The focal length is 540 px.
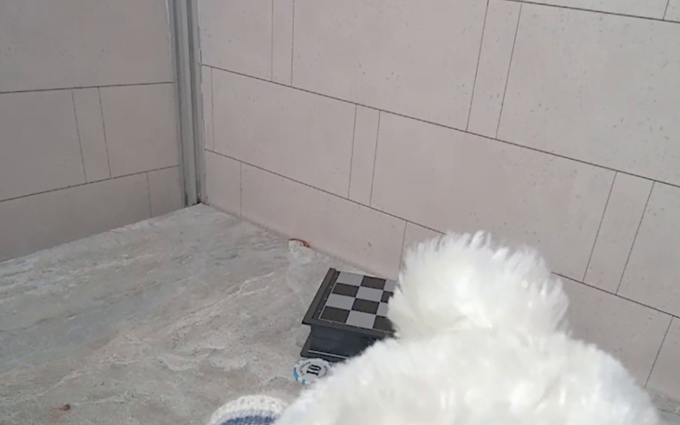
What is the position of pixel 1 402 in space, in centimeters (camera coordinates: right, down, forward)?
(-28.5, 15.3, 46.6)

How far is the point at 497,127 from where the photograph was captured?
24.75 inches

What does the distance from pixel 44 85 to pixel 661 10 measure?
2.362ft

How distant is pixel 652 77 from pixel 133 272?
60.9cm

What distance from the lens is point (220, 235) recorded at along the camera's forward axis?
811 millimetres

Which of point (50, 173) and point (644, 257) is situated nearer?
point (644, 257)

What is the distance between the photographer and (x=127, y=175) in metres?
0.877

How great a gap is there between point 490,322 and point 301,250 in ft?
2.214

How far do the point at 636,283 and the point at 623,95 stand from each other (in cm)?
18.4

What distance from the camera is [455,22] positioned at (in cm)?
63.7

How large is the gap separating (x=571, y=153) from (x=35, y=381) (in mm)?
566

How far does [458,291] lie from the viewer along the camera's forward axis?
129mm

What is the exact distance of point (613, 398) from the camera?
96mm

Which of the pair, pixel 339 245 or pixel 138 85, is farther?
pixel 138 85

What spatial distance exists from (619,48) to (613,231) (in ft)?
0.563

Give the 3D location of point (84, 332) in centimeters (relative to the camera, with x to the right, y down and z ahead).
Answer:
(-25.9, 11.9, 56.6)

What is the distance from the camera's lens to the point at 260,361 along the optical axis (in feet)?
1.767

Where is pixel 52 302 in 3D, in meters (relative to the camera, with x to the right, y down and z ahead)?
(-0.313, 0.097, 0.618)

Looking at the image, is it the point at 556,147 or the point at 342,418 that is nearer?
the point at 342,418

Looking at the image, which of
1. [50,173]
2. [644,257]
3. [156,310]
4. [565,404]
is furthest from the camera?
[50,173]

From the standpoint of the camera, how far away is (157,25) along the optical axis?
86.9 centimetres

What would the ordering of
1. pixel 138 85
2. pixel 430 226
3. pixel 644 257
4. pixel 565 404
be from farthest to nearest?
pixel 138 85 → pixel 430 226 → pixel 644 257 → pixel 565 404

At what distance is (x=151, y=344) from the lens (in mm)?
554
